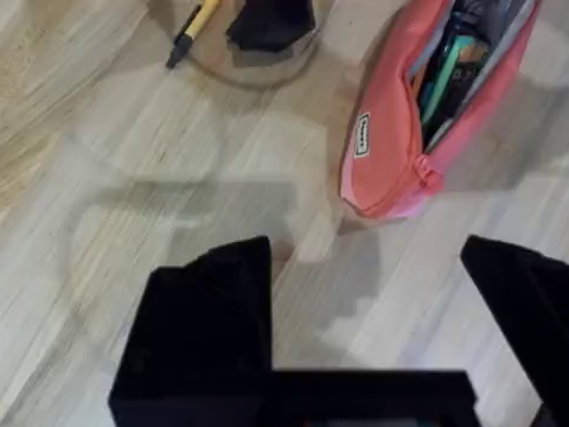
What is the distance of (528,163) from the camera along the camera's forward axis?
1.446 feet

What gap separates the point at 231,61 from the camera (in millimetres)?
398

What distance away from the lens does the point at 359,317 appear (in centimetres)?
40.6

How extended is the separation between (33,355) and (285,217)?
24.7 cm

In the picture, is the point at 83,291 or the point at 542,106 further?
the point at 542,106

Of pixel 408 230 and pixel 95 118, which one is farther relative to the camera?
pixel 408 230

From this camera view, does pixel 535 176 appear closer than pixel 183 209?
No

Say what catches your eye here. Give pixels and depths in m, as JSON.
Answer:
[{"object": "bag", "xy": [433, 113], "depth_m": 0.398}, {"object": "yellow pen", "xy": [192, 27], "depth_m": 0.386}]

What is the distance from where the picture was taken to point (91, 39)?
0.38 metres

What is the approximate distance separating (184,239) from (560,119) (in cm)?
39.3

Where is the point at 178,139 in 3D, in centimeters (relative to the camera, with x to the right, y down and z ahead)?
(-9.6, -6.7, 38.7)

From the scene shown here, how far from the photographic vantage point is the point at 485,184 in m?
0.43

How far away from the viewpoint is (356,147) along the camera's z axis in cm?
38.0

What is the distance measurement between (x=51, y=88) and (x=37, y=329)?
0.685 ft

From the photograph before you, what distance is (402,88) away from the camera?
12.96 inches

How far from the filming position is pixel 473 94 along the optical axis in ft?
1.14

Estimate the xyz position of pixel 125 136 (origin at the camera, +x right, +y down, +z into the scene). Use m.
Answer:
(-0.142, -0.068, 0.380)

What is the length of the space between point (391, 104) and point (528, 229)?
0.21m
